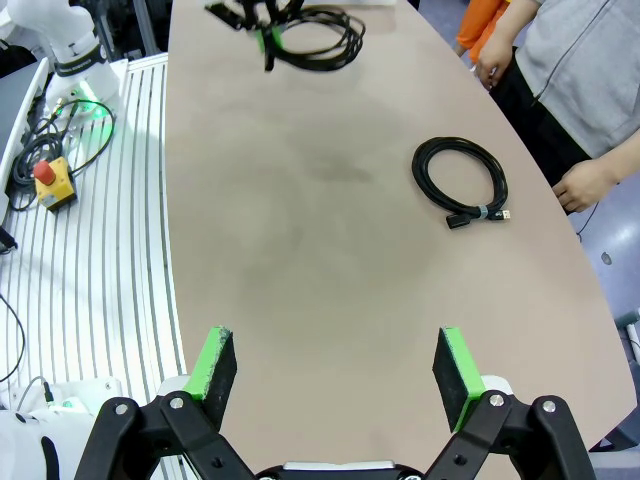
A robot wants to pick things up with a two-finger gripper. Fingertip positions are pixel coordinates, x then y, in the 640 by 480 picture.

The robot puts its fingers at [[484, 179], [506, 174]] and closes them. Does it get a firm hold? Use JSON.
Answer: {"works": true}

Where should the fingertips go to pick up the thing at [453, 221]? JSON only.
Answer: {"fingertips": [[486, 196], [516, 218]]}

